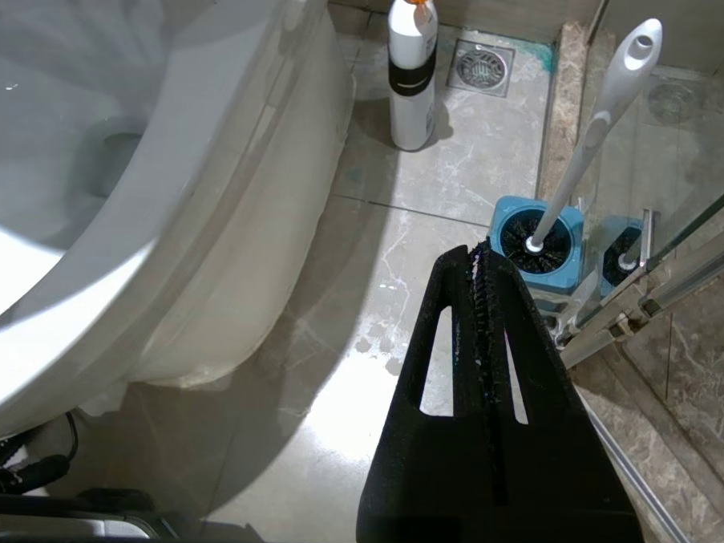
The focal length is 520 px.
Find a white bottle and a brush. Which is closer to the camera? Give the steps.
White bottle: pixel (412, 75), depth ≈ 64.8 cm
Brush: pixel (596, 120), depth ≈ 38.0 cm
Depths: 38.0 < 64.8
Closer: brush
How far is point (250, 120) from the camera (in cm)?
37.7
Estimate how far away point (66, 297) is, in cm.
29.5
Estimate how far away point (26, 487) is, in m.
0.502
